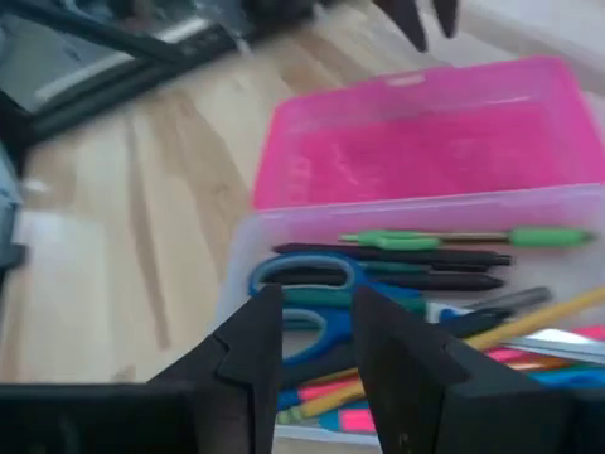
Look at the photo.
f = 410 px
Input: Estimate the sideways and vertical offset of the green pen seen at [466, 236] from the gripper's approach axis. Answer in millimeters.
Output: right by 106 mm; down by 37 mm
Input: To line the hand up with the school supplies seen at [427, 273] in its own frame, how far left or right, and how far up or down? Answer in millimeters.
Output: right by 76 mm; down by 51 mm
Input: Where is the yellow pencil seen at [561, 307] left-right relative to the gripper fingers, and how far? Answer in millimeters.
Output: right by 132 mm
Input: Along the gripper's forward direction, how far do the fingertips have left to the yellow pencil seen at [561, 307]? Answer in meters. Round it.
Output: 0.08 m
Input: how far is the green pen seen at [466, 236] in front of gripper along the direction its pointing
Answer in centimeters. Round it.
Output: 14 cm
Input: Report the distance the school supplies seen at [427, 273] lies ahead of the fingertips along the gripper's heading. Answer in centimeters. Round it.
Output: 12 cm
